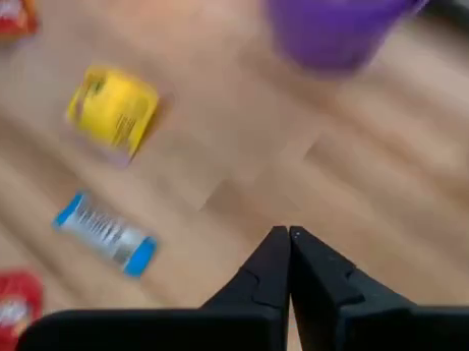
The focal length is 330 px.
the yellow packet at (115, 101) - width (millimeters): 72
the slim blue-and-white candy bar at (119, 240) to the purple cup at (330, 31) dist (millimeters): 233
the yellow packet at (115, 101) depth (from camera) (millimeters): 300
